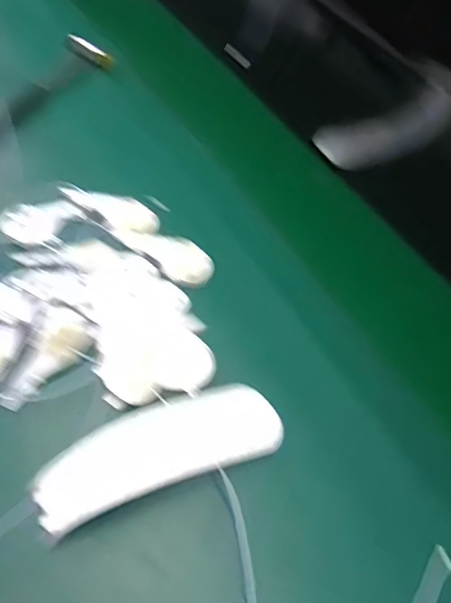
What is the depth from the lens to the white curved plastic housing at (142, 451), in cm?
40.3
